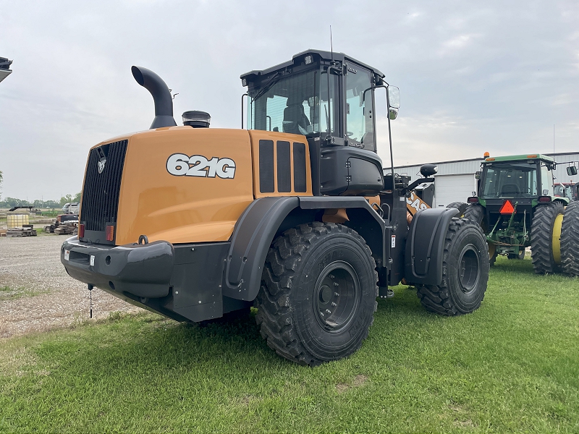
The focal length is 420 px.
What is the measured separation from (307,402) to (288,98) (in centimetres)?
306

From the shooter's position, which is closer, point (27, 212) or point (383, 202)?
point (383, 202)

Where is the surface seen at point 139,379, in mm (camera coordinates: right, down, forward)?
(-1193, 1290, 3330)

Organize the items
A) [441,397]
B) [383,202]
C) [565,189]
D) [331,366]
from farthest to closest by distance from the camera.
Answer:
1. [565,189]
2. [383,202]
3. [331,366]
4. [441,397]

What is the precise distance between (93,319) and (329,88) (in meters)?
3.88

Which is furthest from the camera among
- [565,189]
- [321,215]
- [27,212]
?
[27,212]

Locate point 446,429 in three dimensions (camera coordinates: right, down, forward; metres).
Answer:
(0.99, 1.33, 2.63)

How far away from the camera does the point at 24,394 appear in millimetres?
3076

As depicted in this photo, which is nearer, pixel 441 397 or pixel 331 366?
pixel 441 397

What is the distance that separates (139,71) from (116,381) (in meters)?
2.66

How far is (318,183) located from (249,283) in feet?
4.60

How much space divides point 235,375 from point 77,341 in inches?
76.5

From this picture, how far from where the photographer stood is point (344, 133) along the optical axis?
4.36 metres

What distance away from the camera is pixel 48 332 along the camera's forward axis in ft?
15.1

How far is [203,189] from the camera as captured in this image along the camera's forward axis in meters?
3.37

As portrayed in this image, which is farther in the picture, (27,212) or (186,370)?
(27,212)

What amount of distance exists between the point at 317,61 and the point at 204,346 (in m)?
3.04

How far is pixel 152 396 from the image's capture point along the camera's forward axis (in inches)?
119

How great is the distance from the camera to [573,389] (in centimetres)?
306

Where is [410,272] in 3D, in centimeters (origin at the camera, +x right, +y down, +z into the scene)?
(144, 66, 501)

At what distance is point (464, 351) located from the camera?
12.5 ft

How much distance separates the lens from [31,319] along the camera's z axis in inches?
209

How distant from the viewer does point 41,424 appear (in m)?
2.68
